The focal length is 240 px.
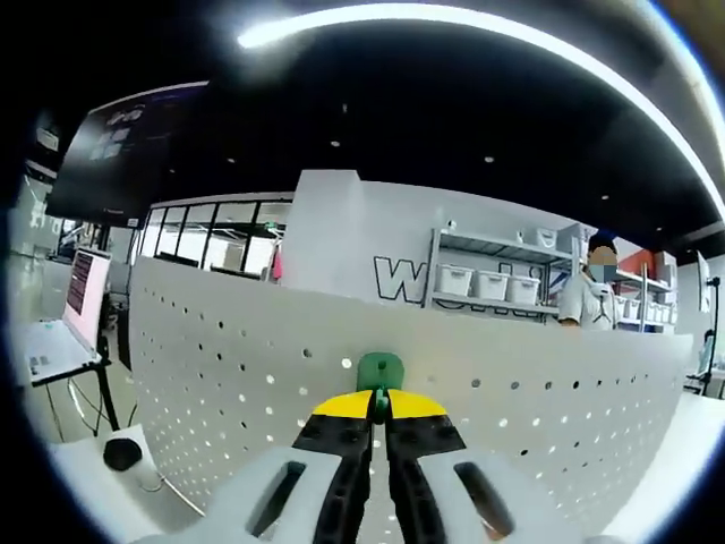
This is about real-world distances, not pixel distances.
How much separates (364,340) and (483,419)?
0.088 meters

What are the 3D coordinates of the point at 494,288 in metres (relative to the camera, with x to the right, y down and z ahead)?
(1.067, 0.091, 2.001)

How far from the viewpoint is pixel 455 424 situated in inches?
4.63

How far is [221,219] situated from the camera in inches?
144.08

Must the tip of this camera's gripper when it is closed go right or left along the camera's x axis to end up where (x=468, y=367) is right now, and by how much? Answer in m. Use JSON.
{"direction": "right", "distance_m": 0.040}

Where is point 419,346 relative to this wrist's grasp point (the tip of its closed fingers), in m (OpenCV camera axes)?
(0.012, -0.018, -0.001)

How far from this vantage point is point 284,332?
0.140 meters

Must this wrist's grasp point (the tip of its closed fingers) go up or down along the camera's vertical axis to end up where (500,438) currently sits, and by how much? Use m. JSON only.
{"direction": "down", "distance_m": 0.045}

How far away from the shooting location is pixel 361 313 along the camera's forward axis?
0.134m

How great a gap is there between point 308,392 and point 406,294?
8.260 feet

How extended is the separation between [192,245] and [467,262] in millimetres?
4751

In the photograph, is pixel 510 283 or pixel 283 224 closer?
pixel 510 283

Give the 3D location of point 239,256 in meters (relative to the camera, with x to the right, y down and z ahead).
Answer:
(-2.280, -0.360, 3.493)

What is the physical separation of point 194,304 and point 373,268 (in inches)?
99.44

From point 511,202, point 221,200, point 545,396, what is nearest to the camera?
point 545,396

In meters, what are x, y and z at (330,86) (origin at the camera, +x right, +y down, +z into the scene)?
(-0.431, -1.755, 1.643)

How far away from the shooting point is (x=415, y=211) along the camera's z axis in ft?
8.834

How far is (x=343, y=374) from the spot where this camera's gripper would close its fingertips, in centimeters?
3.1

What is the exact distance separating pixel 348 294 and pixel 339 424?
259.6 cm

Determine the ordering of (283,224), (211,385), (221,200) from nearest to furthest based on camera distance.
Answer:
(211,385)
(283,224)
(221,200)

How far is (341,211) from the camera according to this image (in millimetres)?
2708

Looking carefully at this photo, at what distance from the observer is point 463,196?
2.626 m

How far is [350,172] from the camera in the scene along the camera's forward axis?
2.779 m

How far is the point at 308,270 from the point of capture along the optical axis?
8.613ft

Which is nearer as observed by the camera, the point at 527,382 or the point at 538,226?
the point at 527,382

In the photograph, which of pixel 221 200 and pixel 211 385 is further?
pixel 221 200

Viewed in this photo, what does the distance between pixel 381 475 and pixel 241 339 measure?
134 millimetres
